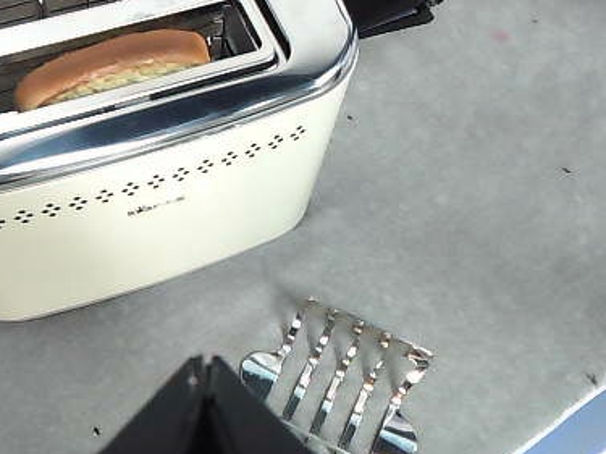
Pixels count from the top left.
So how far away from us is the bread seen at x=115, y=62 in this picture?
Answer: 34.3 cm
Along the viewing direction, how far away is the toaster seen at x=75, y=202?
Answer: 35.2 cm
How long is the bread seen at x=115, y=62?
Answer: 9.3 cm
